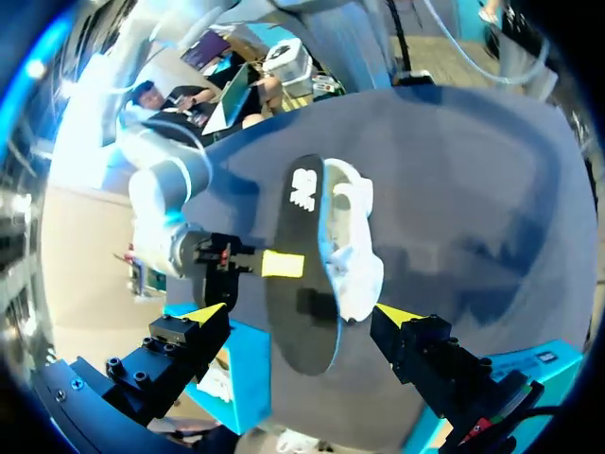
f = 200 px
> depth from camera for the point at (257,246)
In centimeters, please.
51.7 centimeters
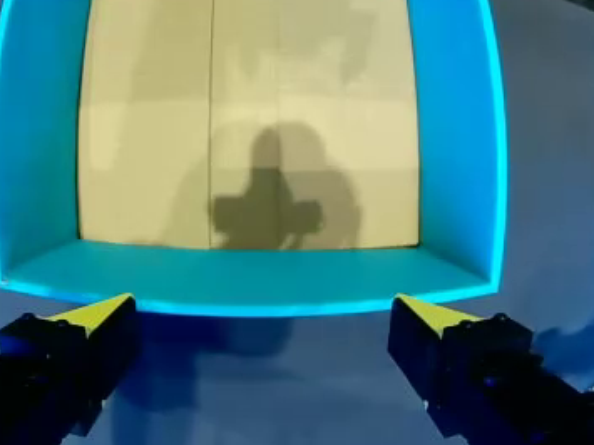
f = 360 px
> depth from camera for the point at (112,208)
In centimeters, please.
32.5 centimeters
